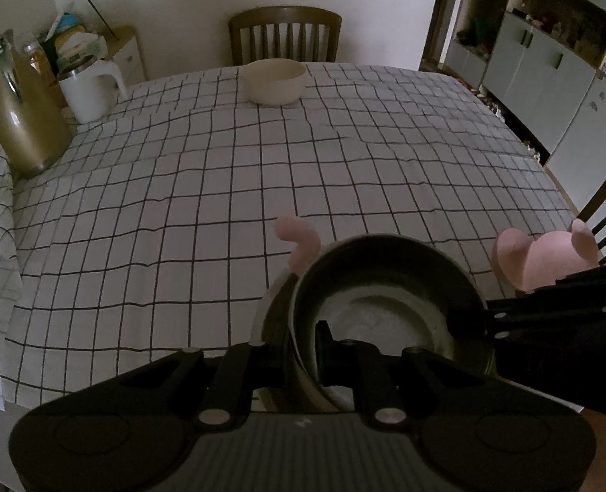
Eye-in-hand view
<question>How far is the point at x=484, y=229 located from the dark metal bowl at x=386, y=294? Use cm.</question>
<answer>Around 25.0 cm.</answer>
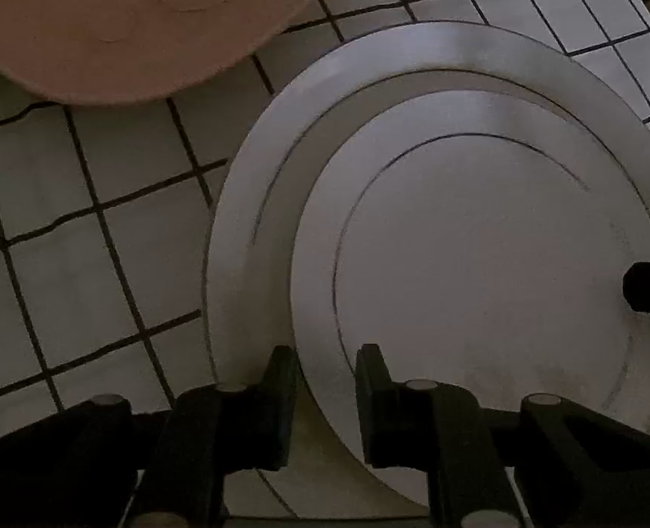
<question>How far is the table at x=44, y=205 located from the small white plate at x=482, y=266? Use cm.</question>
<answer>Around 15.6 cm.</answer>
